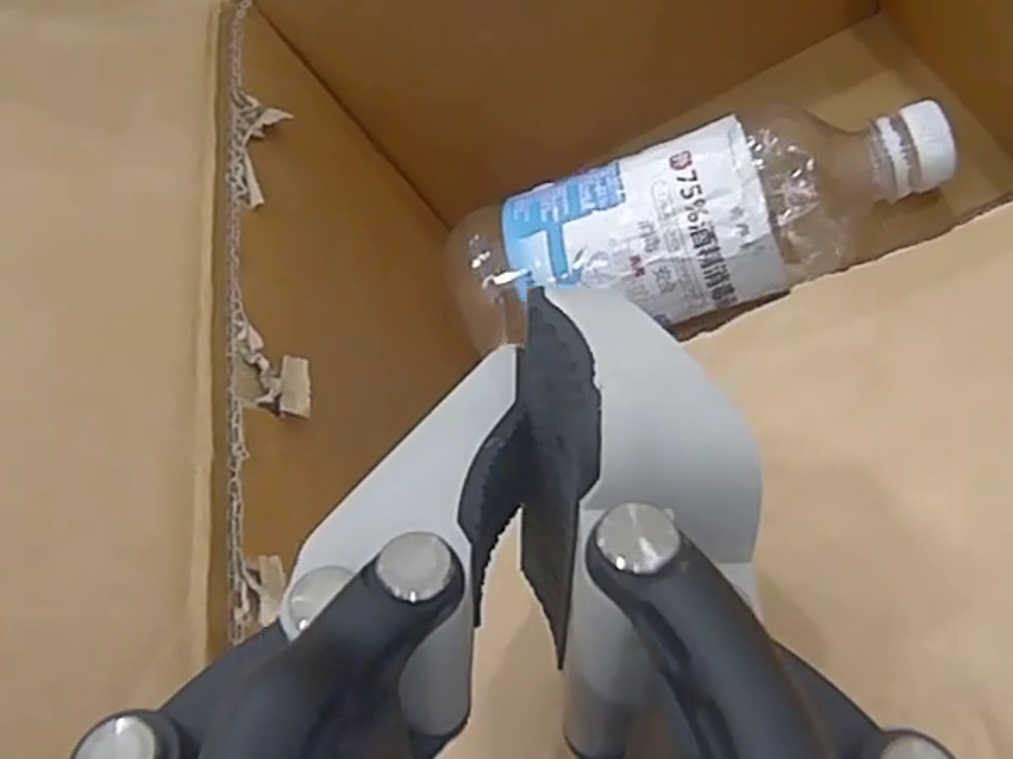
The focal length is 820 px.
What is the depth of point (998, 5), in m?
0.23
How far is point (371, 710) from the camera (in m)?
0.08
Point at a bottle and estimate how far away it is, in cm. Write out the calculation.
Location: (751, 205)
Endpoints: (460, 314), (951, 131)
Size in the image = sqrt((951 - 460)^2 + (314 - 131)^2) = 524 px
True size ≈ 18.4 cm
Depth = focal length * true size / size in the image = 820 * 18.4 / 524 = 28.8 cm
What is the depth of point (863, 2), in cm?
33.8
